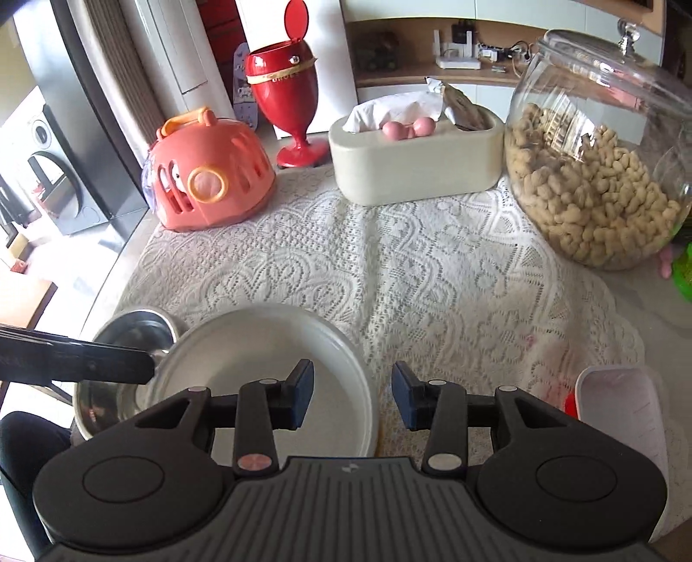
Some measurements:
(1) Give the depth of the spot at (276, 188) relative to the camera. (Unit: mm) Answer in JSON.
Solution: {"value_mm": 517}
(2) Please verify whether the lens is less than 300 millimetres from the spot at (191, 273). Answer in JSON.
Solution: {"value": false}
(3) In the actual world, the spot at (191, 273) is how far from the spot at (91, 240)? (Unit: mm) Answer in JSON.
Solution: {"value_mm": 1588}
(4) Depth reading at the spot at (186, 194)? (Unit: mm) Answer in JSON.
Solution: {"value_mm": 433}
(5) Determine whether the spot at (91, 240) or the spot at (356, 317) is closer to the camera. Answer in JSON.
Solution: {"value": "spot at (356, 317)"}
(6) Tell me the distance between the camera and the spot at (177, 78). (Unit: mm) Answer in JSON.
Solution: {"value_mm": 1086}
